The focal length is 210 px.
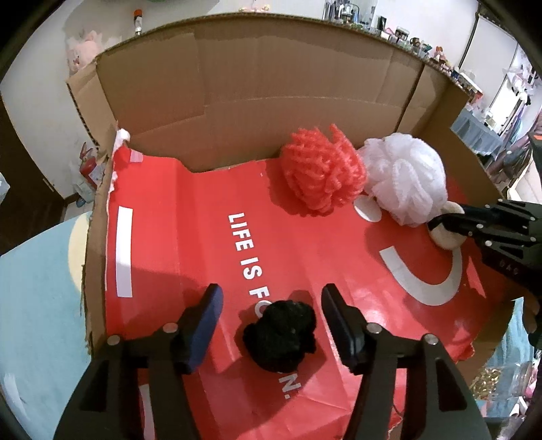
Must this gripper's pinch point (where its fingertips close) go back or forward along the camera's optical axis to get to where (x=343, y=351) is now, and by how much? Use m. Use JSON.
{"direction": "back", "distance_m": 0.055}

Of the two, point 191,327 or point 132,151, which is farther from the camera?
point 132,151

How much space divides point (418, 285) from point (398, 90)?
19.1 centimetres

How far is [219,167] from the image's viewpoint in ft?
0.60

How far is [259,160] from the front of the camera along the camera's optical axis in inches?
7.51

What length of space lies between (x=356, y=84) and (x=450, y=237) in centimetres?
17.6

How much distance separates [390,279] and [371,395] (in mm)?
123

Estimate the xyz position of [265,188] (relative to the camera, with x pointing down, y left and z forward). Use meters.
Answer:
(-0.040, 0.006, 0.176)

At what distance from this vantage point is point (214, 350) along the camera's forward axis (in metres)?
0.11

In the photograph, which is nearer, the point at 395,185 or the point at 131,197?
the point at 131,197

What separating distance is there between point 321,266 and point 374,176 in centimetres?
8.9

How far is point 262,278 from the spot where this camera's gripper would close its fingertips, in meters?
0.01

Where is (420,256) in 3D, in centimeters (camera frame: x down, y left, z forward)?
(2.0, -14.1, 15.9)

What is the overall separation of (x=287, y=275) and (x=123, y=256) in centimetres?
10.8

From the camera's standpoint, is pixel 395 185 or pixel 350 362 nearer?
pixel 350 362

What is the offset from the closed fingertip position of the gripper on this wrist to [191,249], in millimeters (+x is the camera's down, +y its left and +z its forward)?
(-25, 55, 5)

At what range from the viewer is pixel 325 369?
113 mm

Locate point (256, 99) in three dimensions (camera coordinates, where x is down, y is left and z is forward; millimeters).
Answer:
(-102, 11, 132)

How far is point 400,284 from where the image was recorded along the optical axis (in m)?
0.14

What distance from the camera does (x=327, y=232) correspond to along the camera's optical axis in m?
0.16

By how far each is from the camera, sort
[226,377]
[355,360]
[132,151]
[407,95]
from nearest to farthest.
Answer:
1. [355,360]
2. [226,377]
3. [132,151]
4. [407,95]

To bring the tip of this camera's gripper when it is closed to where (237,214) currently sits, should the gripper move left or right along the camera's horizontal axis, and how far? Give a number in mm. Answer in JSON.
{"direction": "left", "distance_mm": 27}

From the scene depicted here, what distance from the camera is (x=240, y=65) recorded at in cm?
10.4

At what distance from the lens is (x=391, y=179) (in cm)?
14.5

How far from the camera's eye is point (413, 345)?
63mm

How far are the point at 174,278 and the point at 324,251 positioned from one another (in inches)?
4.21

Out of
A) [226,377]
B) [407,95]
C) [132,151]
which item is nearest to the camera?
[226,377]
